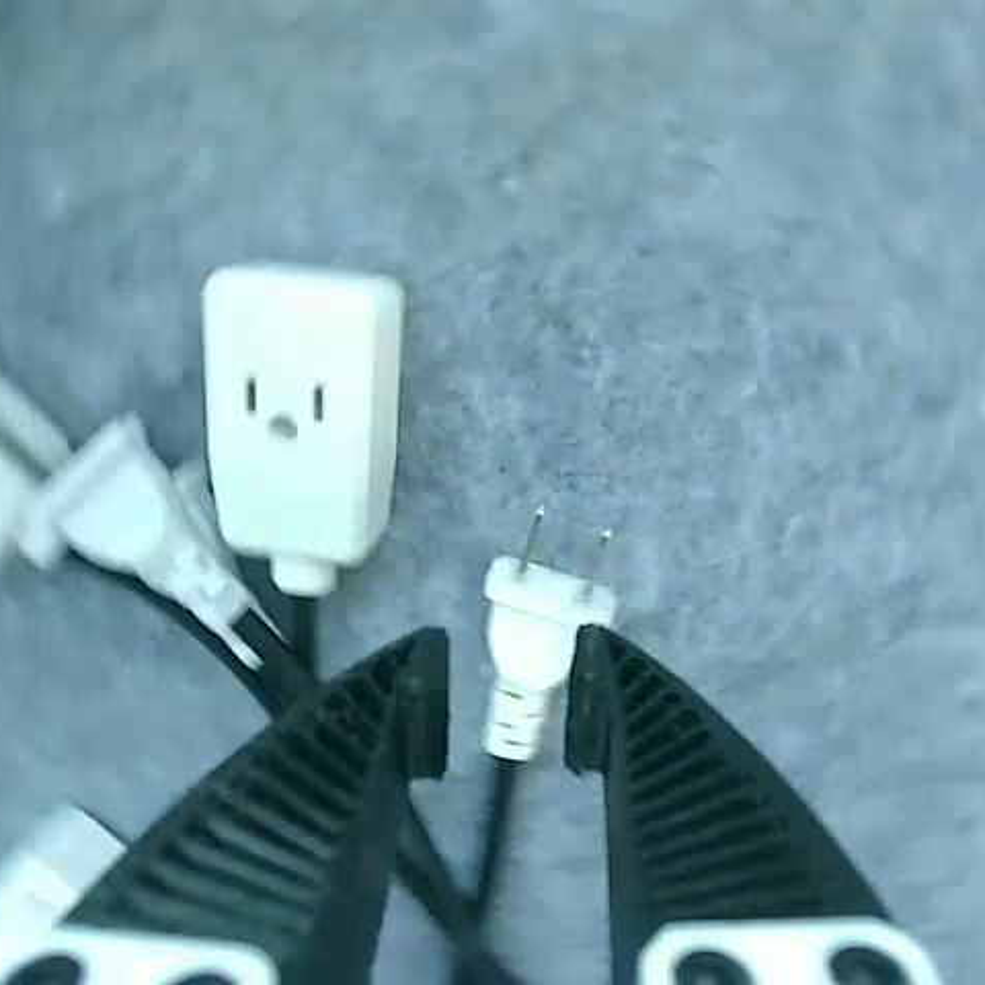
How long is the socket at [300, 411], measured along its longest visible side?
Roughly 5.8 centimetres.
Can I get the width of the socket at [300, 411]?
Around 3.2 centimetres, I'd say.
The socket at [300, 411] is how far from the camera?
Depth: 15.4 centimetres.
